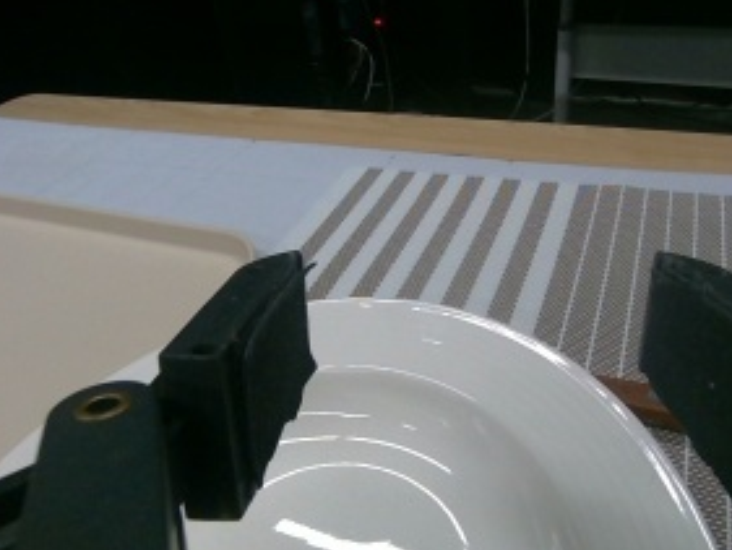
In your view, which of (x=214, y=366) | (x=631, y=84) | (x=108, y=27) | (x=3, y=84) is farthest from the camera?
(x=631, y=84)

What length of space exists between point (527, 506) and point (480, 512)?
0.62 inches

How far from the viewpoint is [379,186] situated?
351 mm

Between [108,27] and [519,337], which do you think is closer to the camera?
[519,337]

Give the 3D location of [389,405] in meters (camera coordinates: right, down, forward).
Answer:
(0.009, 0.045, 0.195)

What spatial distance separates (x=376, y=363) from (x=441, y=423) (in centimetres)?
3.1

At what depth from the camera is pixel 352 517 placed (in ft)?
0.591

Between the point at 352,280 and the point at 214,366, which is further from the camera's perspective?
the point at 352,280

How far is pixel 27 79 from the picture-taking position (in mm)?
1179

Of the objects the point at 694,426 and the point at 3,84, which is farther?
the point at 3,84

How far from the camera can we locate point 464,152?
1.287 ft

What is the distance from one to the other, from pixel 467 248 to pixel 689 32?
133.1 cm

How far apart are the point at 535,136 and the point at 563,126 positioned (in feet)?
0.099

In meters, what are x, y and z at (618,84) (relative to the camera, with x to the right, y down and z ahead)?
(0.663, -0.500, 1.419)

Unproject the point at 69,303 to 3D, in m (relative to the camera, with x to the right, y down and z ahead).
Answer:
(-0.150, 0.015, 0.307)

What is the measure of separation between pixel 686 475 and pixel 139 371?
0.625ft

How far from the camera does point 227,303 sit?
0.278 ft

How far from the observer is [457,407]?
183 millimetres

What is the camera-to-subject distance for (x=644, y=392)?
0.195m

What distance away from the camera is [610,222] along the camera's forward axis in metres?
0.285

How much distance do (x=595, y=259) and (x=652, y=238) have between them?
35mm

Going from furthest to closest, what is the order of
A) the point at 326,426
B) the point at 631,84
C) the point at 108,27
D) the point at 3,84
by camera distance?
the point at 631,84 > the point at 108,27 > the point at 3,84 > the point at 326,426

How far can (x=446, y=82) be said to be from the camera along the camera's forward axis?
1681mm
